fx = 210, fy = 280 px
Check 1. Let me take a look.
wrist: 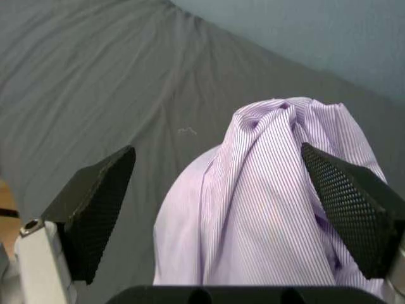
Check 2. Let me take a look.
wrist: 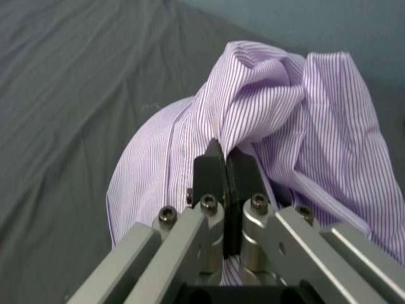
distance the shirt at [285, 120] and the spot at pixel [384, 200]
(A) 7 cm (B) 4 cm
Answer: A
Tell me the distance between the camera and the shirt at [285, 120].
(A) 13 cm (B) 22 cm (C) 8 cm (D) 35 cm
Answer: A
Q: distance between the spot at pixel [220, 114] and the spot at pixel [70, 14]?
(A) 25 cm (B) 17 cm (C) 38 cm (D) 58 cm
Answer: D
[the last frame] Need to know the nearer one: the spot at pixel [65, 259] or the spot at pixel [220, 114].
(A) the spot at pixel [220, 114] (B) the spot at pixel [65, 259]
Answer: A
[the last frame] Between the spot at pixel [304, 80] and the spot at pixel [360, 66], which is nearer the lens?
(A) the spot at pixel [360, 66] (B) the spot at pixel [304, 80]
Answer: B
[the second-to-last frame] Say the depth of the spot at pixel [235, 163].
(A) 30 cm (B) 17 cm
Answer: B
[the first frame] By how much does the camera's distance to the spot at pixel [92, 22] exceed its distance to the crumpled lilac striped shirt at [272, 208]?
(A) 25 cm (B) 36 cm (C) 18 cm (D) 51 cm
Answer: D
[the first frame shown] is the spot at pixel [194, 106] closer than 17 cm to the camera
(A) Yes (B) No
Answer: B
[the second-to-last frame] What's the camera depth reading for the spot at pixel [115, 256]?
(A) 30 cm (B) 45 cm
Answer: A
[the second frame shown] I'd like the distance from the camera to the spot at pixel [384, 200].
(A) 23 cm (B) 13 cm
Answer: B
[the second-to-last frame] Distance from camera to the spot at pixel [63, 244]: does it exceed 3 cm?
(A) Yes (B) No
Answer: A
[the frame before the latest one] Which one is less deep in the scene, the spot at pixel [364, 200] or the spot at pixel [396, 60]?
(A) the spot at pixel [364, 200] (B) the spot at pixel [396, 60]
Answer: A
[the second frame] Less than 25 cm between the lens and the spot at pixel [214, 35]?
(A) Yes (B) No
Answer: B
